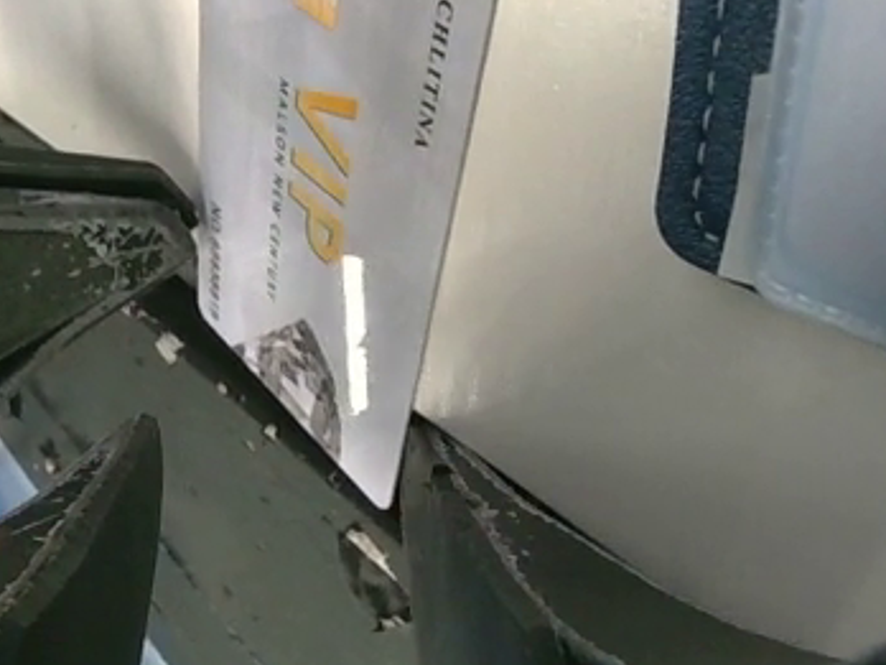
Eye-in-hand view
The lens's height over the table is 0.072 meters.
